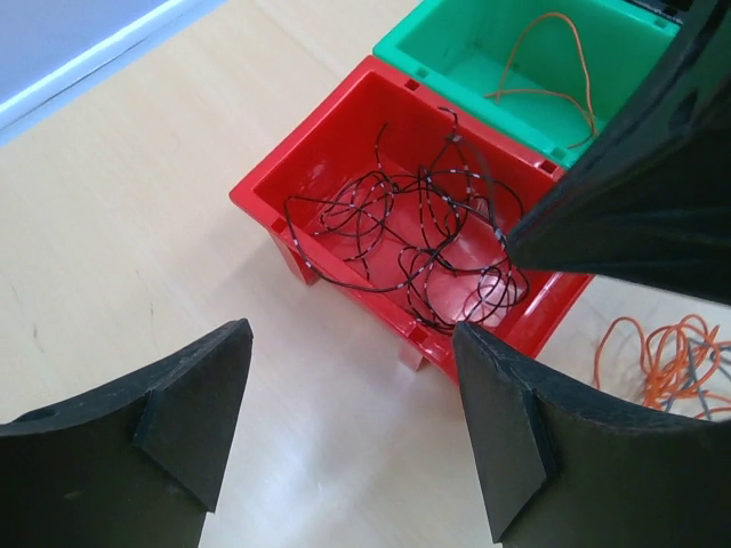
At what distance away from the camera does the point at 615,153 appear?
0.385 feet

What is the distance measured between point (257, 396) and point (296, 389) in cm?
2.4

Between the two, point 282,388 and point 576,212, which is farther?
point 282,388

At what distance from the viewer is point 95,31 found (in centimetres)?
36.8

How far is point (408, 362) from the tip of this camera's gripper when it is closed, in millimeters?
134

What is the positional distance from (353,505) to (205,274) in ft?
0.573

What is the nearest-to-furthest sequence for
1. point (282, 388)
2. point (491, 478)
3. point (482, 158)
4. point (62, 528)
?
point (62, 528), point (491, 478), point (482, 158), point (282, 388)

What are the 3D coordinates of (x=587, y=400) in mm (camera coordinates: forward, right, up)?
(81, 40, -22)

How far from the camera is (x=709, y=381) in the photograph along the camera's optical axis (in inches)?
10.44

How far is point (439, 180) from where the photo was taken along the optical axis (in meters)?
0.299

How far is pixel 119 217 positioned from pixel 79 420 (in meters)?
0.293

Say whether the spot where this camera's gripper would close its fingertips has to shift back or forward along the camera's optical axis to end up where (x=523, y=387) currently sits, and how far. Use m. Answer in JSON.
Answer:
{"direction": "back", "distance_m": 0.061}

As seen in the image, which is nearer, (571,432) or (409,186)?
(571,432)

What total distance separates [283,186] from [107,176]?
0.559 feet

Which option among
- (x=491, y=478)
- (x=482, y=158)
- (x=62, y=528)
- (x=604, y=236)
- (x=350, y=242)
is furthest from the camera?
(x=350, y=242)

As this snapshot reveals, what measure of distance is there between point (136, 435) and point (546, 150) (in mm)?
223

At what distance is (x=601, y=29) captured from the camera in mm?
273

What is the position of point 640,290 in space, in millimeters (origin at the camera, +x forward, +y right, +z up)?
(285, 174, -6)

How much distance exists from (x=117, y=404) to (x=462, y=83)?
33.3cm

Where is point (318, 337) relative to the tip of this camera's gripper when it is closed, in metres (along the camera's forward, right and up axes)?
(0.136, -0.027, -0.020)

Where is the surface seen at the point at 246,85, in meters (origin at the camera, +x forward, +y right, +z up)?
(0.354, -0.098, 0.156)

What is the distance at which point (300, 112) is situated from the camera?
34.3 centimetres

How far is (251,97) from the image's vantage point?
1.148ft

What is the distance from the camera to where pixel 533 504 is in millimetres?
82

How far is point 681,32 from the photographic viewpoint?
109 mm

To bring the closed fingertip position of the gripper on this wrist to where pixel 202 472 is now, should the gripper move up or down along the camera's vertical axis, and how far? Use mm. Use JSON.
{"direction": "down", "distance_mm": 31}

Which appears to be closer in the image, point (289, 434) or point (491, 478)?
point (491, 478)
